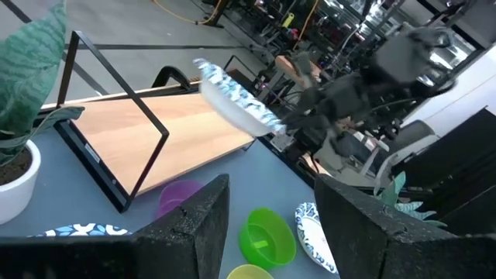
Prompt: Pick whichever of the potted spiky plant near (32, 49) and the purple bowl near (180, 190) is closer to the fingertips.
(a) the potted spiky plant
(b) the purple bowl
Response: a

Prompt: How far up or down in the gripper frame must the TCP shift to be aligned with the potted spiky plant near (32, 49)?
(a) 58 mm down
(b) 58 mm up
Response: b

